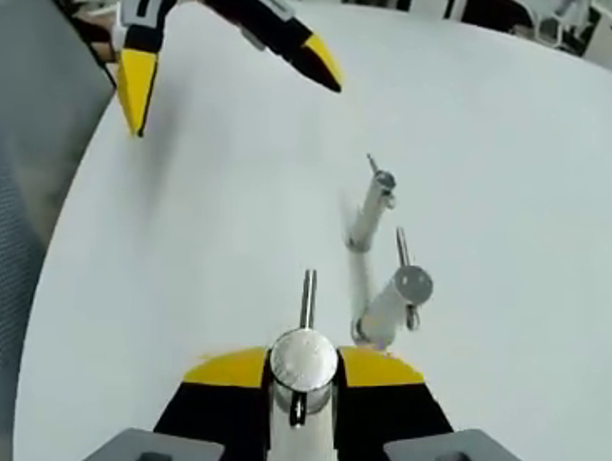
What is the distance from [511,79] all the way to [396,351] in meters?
0.447

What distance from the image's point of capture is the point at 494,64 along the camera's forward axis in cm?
44.5

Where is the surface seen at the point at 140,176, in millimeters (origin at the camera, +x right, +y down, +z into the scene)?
(-127, -40, 247)

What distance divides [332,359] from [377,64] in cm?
37.7

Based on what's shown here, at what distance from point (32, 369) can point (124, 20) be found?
21.6 cm

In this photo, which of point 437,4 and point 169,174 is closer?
point 169,174

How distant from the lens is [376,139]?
300 mm

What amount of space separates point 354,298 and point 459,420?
102mm

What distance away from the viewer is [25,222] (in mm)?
204

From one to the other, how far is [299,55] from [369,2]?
2416 mm

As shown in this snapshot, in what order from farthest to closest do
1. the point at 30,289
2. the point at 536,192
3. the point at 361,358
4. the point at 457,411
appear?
the point at 536,192 > the point at 30,289 > the point at 457,411 > the point at 361,358

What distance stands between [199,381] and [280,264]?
13.6 cm

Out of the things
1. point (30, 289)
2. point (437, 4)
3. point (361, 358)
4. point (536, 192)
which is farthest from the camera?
point (437, 4)

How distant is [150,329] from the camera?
7.22 inches

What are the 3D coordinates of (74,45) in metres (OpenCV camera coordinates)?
(-0.228, -0.175, 0.254)

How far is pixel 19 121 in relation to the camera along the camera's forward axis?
0.198 meters

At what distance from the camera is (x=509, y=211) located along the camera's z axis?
0.268 m

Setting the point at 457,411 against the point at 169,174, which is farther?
the point at 169,174

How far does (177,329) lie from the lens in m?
0.186

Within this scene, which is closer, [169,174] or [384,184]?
[384,184]

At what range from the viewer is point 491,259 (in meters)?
0.238

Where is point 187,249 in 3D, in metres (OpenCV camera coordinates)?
(-0.075, 0.013, 0.217)

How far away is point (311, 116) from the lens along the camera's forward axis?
309 millimetres
